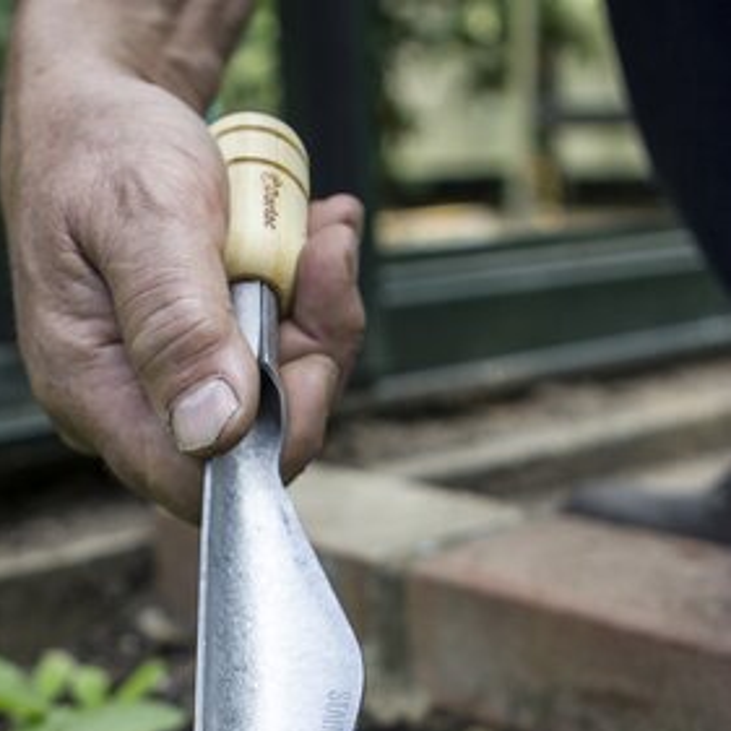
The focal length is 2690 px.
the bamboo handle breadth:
0.9 inches
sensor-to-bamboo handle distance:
30.6 inches
